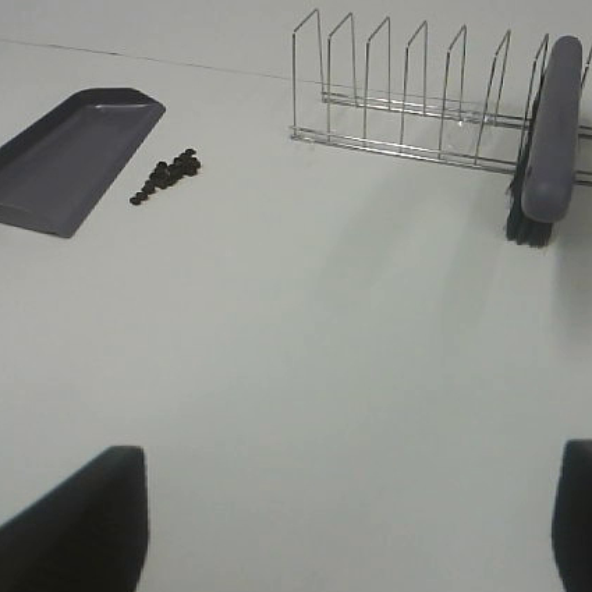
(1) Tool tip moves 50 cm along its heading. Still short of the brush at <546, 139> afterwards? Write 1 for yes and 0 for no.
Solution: 0
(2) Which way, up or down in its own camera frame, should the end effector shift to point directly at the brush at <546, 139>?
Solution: up
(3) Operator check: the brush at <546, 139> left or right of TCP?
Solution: right
